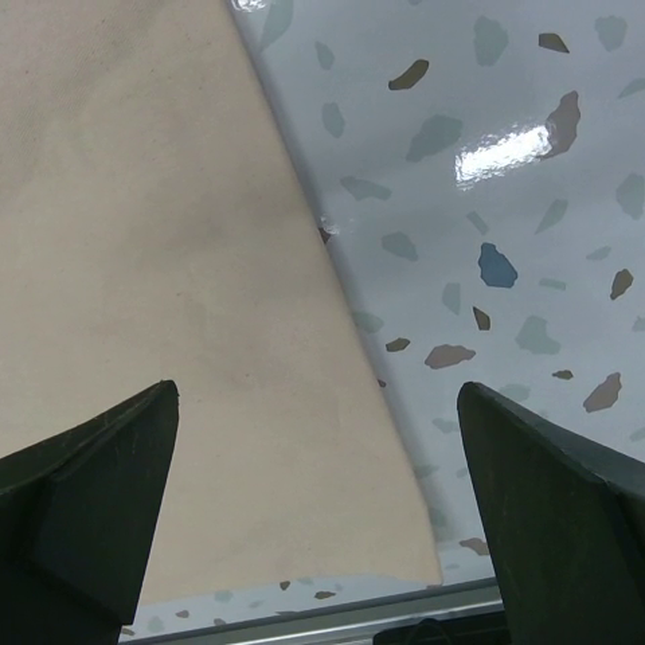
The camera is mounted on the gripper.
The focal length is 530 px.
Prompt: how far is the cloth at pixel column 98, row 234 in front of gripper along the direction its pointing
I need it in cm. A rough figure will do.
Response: 8

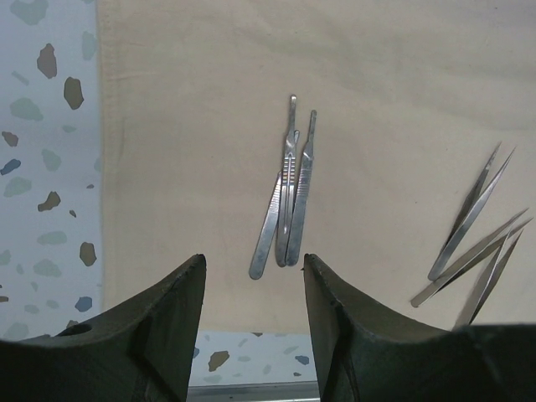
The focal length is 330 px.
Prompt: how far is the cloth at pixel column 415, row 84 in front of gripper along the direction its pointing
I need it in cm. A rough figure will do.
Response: 15

